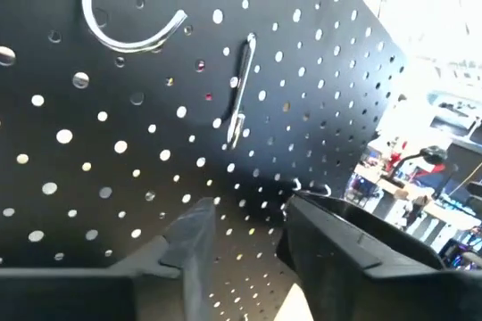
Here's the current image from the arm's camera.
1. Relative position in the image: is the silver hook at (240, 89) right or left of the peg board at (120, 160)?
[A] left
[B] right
[B]
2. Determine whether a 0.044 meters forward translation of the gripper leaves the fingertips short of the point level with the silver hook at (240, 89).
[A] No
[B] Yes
[B]
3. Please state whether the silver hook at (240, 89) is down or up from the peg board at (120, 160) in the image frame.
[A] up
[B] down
[A]
